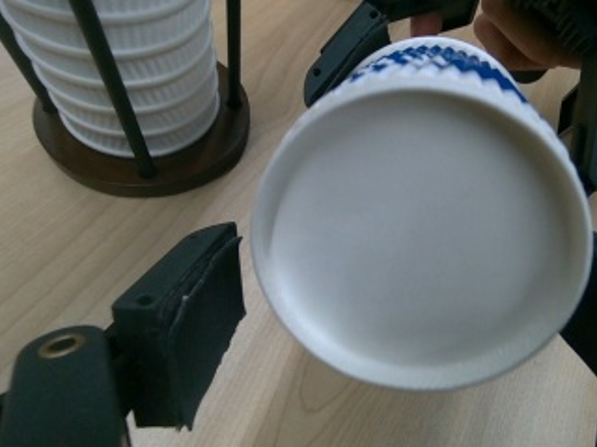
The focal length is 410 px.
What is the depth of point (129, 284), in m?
0.183
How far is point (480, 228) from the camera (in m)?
0.066
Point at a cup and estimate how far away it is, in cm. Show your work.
Pixel: (422, 241)
Edge pixels: (313, 104), (532, 354)
Size in pixels = √((532 - 313)² + (354 - 104)²) = 332 px
True size ≈ 5.4 cm
Depth = focal length · true size / size in pixels = 410 · 5.4 / 332 = 6.7 cm
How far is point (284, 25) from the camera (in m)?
0.300
